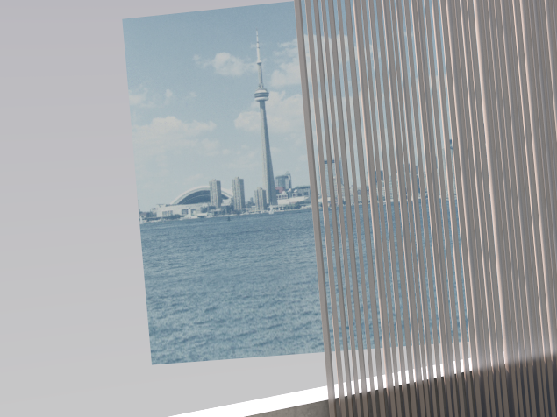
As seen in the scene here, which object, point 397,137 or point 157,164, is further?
point 157,164

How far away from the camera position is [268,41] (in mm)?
32634

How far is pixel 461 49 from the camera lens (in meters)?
2.66

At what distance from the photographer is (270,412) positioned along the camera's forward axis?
244 centimetres

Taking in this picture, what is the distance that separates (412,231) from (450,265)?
0.62 ft

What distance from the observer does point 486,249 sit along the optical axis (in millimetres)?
2666

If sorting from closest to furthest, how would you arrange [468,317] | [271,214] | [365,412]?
[365,412], [468,317], [271,214]

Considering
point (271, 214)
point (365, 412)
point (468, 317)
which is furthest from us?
point (271, 214)

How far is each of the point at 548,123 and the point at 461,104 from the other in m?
0.39

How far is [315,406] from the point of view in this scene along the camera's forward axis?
2.49 m

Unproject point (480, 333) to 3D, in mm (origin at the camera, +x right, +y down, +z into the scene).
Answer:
(696, 432, 2642)

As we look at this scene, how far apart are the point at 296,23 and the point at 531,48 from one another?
3.03 ft

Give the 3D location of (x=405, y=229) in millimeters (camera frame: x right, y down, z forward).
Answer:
(421, 68, 2555)

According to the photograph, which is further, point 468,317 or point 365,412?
point 468,317

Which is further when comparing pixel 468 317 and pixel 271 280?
pixel 271 280

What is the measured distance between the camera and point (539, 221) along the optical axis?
111 inches

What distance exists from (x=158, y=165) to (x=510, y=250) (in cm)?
3124

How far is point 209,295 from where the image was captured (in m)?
33.0

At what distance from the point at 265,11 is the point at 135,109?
269 inches

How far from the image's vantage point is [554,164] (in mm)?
2806

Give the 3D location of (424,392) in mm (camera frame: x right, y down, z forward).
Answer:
(486, 611, 2555)

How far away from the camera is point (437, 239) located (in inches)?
102

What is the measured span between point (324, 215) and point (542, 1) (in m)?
1.20
